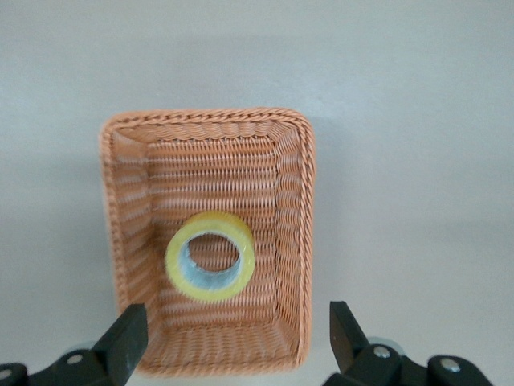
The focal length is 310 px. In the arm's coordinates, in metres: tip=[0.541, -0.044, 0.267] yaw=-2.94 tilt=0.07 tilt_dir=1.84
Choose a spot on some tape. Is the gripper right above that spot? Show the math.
Tape: pixel (202, 285)
Spot straight below the gripper: (247, 202)
Offset right in the picture ≈ -0.062 m
Offset up in the picture ≈ -0.102 m
Picture right, in the arm's axes = (cos(yaw), sin(yaw)) = (cos(-2.94), sin(-2.94)) = (-0.980, -0.200)
Picture up, in the arm's axes = (-sin(yaw), cos(yaw)) = (0.200, -0.980)
Move = offset right × picture right + offset up × picture up = -0.062 × (-0.980, -0.200) + (-0.102) × (0.200, -0.980) = (0.040, 0.112) m
Goal = tip + move = (0.541, -0.044) + (0.040, 0.112) = (0.581, 0.068) m
Distance to move = √(0.040² + 0.112²) = 0.119 m
Lined up (within 0.02 m)? 0.119 ≥ 0.02, so no
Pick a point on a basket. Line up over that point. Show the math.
Basket: pixel (173, 165)
Spot straight below the gripper: (247, 202)
Offset right in the picture ≈ -0.097 m
Offset up in the picture ≈ 0.053 m
Picture right, in the arm's axes = (cos(yaw), sin(yaw)) = (cos(-2.94), sin(-2.94)) = (-0.980, -0.200)
Picture up, in the arm's axes = (-sin(yaw), cos(yaw)) = (0.200, -0.980)
Move = offset right × picture right + offset up × picture up = -0.097 × (-0.980, -0.200) + 0.053 × (0.200, -0.980) = (0.106, -0.033) m
Goal = tip + move = (0.541, -0.044) + (0.106, -0.033) = (0.647, -0.077) m
Distance to move = √(0.106² + (-0.033)²) = 0.111 m
Lined up already (within 0.02 m)? 0.111 ≥ 0.02, so no
